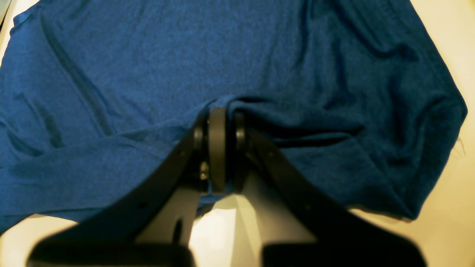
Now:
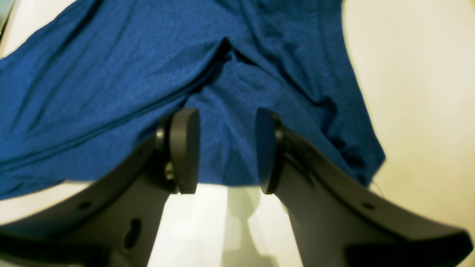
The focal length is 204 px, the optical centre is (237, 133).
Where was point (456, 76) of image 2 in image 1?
out of view
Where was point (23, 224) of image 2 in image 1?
on the gripper
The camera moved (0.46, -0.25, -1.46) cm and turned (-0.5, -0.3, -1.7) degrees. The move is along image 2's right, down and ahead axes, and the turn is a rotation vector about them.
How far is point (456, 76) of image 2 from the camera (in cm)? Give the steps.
In image 1: out of view, so can't triangulate
Depth ≈ 12.4 cm
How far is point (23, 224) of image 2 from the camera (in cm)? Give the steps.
In image 1: it moves with the camera, so can't triangulate
Depth ≈ 4.5 cm
